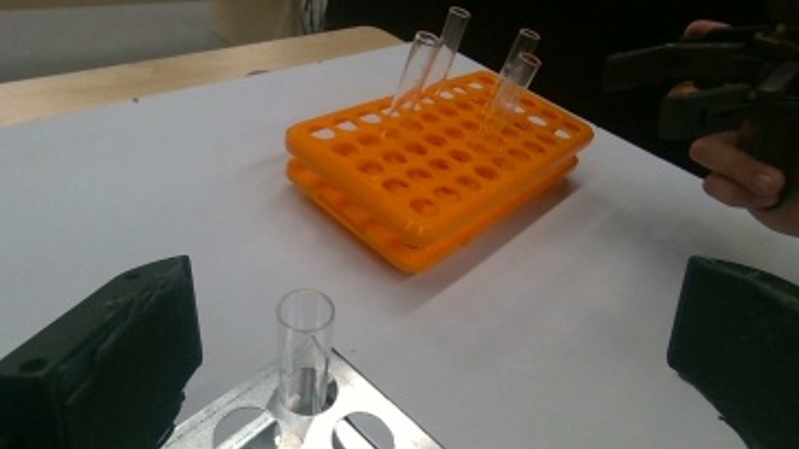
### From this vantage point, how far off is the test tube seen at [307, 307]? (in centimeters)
roughly 12.2 centimeters

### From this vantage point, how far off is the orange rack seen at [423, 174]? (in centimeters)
roughly 30.5 centimeters

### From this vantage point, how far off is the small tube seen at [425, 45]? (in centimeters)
roughly 28.0 centimeters

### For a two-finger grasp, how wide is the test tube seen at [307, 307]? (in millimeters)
roughly 13 millimeters

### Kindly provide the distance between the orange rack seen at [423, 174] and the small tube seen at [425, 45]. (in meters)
roughly 0.076 meters

